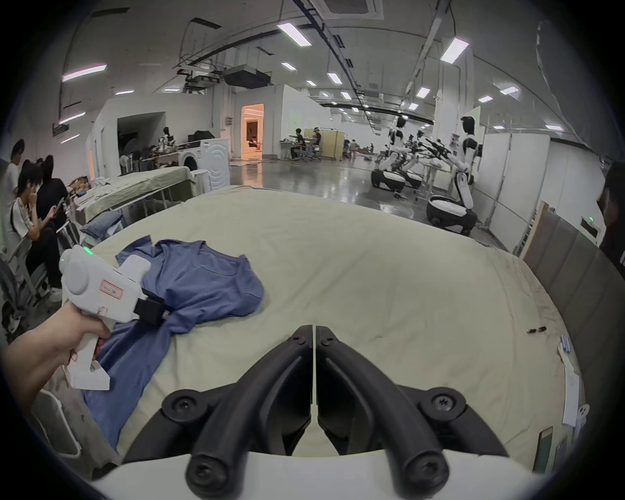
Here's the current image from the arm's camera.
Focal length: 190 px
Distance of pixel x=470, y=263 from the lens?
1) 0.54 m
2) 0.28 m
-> 1
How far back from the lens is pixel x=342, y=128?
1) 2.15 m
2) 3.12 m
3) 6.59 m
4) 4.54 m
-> 3
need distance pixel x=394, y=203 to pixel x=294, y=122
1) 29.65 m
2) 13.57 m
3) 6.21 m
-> 3
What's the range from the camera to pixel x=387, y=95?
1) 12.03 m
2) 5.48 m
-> 2
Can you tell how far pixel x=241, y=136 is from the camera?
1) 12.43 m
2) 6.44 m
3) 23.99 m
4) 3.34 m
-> 2
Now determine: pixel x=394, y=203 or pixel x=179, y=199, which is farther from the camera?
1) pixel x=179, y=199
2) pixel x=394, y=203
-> 2
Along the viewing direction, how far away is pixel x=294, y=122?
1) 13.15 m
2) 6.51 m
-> 2
